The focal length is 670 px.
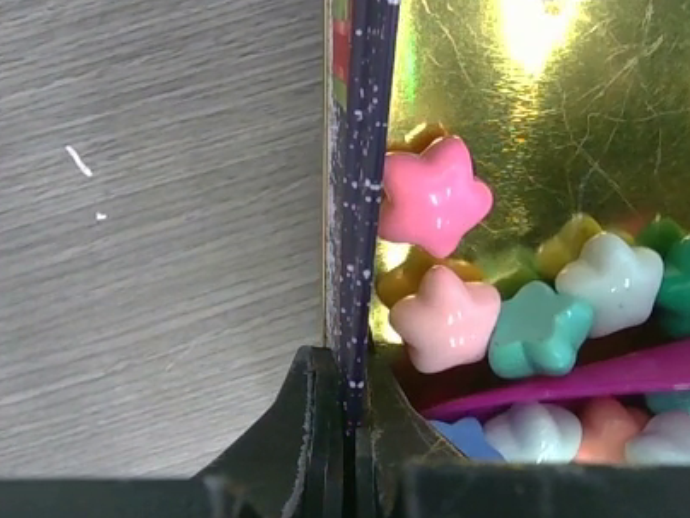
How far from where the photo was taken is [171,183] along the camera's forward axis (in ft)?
0.69

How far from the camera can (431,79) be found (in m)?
0.19

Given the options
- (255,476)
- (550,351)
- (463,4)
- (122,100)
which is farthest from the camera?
(122,100)

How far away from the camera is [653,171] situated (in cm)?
19.3

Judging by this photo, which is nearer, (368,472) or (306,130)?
(368,472)

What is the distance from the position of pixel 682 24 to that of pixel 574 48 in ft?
0.10

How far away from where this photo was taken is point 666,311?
0.17 metres

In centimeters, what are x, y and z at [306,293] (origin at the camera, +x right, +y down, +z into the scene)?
(-1.2, 1.1, 21.8)

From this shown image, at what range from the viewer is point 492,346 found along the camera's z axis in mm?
163

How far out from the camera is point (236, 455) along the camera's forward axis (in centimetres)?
8.7

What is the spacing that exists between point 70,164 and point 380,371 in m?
0.13

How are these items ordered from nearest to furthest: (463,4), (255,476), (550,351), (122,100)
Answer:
(255,476)
(550,351)
(463,4)
(122,100)

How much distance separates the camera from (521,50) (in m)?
0.19

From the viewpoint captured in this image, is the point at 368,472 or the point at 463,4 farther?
the point at 463,4

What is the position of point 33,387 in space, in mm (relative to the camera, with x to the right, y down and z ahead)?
(-101, 42, 218)

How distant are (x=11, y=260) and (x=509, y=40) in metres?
0.16

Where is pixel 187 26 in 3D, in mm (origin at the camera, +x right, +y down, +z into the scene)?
(-47, -69, 204)

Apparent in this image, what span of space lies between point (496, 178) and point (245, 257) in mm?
82

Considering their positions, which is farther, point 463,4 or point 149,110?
point 149,110

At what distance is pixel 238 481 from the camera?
0.08 m

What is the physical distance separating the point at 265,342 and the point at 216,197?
4.9 cm

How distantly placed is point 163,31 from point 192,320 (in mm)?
89

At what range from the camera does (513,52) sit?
0.19 metres
